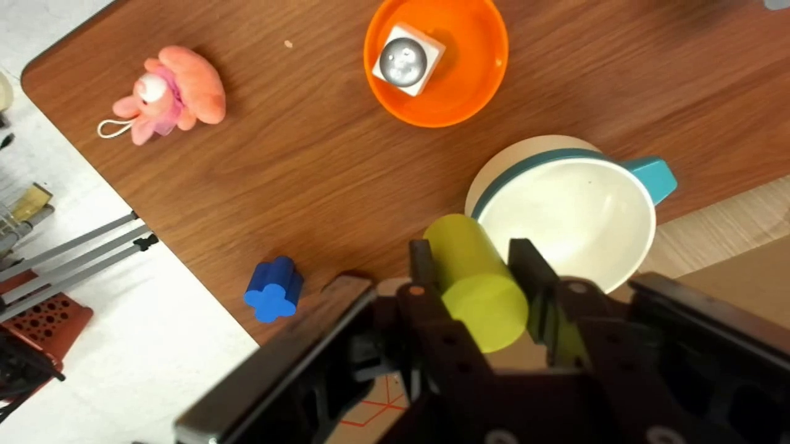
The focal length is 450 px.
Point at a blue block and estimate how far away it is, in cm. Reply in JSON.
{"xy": [273, 293], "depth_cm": 36.8}
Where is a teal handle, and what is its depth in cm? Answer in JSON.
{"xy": [651, 170], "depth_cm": 29.4}
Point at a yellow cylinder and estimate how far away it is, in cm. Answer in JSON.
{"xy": [484, 298], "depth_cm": 13.0}
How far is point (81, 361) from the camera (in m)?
1.511
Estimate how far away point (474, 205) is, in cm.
32.2
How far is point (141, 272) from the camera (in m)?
1.330
